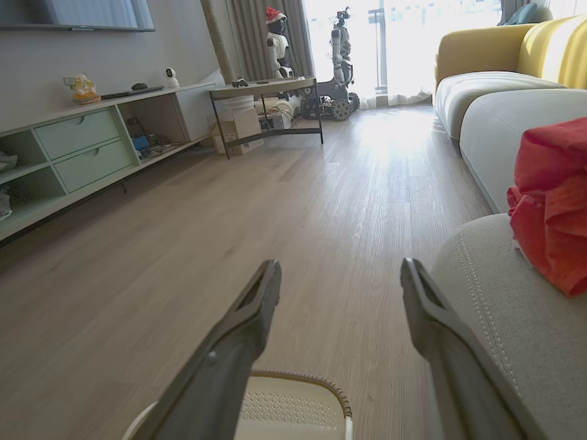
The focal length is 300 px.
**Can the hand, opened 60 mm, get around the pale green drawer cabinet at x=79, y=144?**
nope

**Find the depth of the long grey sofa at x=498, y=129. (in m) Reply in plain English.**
The long grey sofa at x=498, y=129 lies at roughly 1.020 m from the camera.

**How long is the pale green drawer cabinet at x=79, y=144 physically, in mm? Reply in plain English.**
In the real world, the longest dimension of the pale green drawer cabinet at x=79, y=144 is about 343 mm.

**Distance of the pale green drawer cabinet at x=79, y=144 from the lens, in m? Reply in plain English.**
The z-distance from the camera to the pale green drawer cabinet at x=79, y=144 is 1.407 m.

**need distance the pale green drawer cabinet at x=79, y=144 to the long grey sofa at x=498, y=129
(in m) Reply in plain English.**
The long grey sofa at x=498, y=129 lies at a distance from the pale green drawer cabinet at x=79, y=144 of about 1.802 m.

